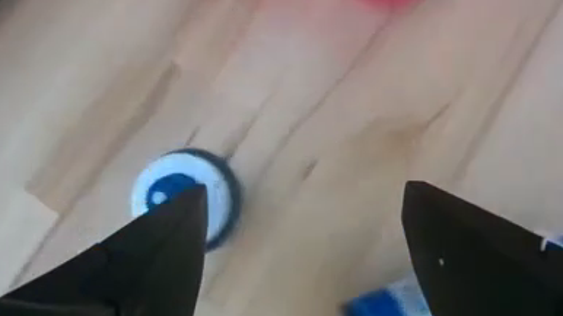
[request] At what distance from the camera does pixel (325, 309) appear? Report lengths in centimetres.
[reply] 22.8 cm.
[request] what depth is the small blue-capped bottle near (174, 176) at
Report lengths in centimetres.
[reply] 22.6 cm.
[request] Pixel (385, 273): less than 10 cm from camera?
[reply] Nope.
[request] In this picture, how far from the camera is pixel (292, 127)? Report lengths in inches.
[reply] 9.4 in.
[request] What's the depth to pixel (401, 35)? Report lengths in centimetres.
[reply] 24.8 cm.
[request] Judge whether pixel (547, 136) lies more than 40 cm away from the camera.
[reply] Nope.
